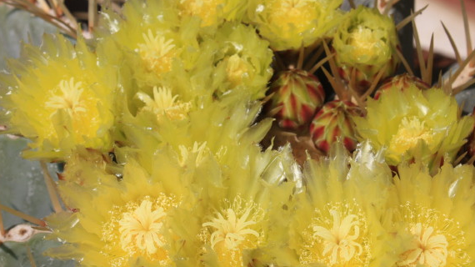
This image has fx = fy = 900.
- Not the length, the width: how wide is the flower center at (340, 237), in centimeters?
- Just about 1.5 cm.
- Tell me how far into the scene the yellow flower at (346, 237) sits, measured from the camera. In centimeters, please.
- Estimated at 25.6 cm.
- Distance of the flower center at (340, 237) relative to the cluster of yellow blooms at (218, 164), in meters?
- Approximately 0.042 m.
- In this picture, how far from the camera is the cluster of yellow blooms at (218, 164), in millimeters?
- It's about 266 mm away.
